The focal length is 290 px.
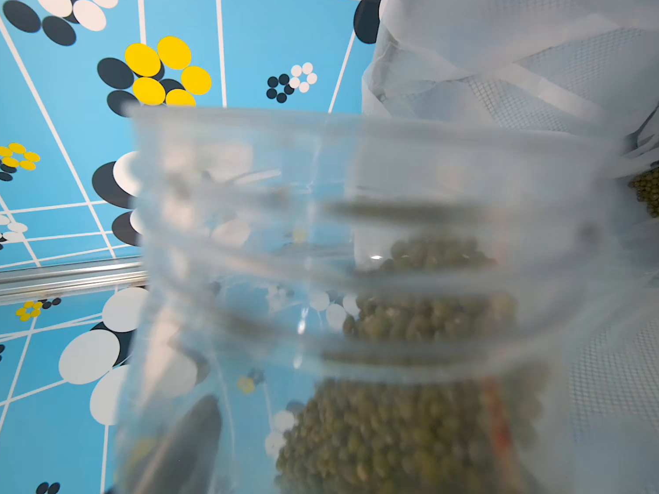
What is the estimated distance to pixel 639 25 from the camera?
0.161 metres

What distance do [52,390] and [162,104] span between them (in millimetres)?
400

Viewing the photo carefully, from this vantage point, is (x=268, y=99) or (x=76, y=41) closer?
(x=76, y=41)

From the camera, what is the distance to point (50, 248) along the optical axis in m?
0.471

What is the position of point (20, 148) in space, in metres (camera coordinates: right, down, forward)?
(-0.378, -0.113, 0.346)

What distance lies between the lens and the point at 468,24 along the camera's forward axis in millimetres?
144

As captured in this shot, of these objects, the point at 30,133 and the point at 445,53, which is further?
the point at 30,133

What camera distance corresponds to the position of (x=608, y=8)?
0.149m

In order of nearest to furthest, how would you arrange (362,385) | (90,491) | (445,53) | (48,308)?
1. (445,53)
2. (362,385)
3. (90,491)
4. (48,308)

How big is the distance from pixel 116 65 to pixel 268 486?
15.91 inches

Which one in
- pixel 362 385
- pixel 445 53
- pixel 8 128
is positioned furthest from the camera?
pixel 8 128

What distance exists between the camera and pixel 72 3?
0.260 metres

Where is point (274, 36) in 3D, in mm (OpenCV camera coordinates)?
(-66, -235, 336)

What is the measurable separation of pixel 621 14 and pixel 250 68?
339mm

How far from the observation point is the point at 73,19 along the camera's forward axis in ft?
0.883

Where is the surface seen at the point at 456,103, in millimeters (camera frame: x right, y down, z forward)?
(80, -85, 184)

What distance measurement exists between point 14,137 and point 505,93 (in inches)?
20.06

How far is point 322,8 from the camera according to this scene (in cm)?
32.9

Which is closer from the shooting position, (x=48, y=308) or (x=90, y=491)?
(x=90, y=491)

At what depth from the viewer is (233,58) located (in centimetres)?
34.0

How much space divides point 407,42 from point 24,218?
0.557 m

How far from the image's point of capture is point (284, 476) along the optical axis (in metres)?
0.158

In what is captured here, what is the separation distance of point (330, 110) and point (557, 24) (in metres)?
0.318
